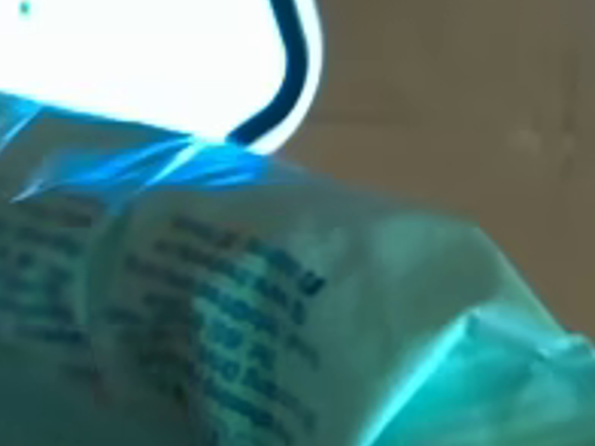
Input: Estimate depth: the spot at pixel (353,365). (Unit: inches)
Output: 3.2 inches
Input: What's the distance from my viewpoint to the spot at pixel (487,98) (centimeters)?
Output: 29.7 centimeters
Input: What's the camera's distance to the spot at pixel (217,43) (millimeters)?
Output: 205 millimeters
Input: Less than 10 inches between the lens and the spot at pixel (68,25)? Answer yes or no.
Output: yes
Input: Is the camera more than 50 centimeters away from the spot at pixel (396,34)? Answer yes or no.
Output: no
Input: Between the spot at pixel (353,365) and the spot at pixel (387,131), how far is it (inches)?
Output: 9.8 inches
